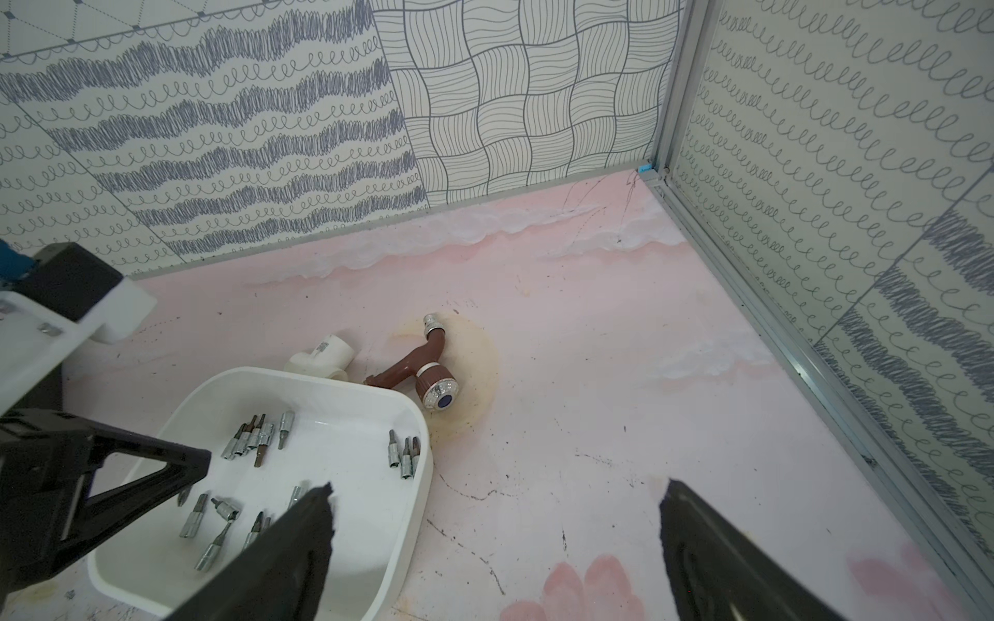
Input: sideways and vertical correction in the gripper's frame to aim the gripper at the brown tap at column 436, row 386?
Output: Left by 6 cm and down by 13 cm
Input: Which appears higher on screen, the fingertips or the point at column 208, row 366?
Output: The point at column 208, row 366
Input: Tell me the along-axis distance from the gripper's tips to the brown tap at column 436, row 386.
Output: 20 cm
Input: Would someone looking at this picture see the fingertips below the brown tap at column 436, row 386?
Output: Yes
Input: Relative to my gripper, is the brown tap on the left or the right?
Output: Left
